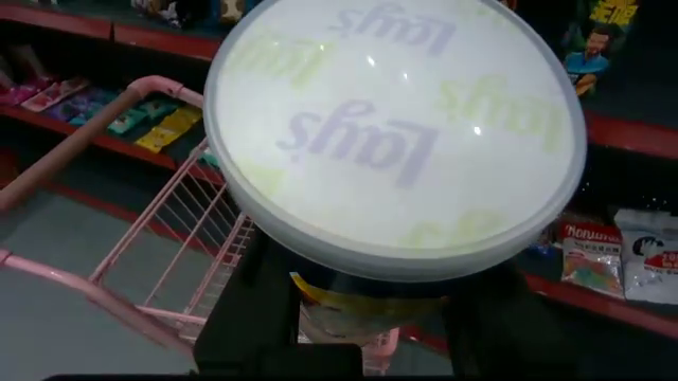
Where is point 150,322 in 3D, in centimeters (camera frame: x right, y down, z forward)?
(-26.6, 17.7, 49.0)

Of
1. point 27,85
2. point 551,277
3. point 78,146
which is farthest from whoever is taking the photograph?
point 27,85

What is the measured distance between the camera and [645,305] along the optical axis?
73.7cm

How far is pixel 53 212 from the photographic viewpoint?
1.589 metres

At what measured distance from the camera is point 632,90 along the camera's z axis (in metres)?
0.539

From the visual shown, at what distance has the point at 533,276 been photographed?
778mm

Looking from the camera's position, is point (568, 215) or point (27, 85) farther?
point (27, 85)

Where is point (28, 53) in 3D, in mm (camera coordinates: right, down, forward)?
(-1233, -579, 1366)

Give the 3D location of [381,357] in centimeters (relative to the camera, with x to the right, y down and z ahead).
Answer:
(6.4, 22.8, 49.2)

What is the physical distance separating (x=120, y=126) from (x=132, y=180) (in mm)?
447

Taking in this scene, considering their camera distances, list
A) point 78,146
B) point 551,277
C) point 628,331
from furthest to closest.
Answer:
point 628,331 > point 551,277 > point 78,146

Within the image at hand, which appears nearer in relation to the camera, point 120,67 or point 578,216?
point 578,216

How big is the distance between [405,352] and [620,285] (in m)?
0.639

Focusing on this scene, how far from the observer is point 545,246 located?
80.7 centimetres

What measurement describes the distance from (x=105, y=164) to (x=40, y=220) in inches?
14.84

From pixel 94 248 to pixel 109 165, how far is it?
1.271 ft

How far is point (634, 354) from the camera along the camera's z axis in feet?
3.407

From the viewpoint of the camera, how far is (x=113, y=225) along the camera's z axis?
5.010 feet

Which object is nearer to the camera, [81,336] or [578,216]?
[578,216]

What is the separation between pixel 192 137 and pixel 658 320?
1.308m

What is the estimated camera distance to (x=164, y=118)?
118.9 centimetres

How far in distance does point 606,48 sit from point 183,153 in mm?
1047

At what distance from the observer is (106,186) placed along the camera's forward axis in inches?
60.34
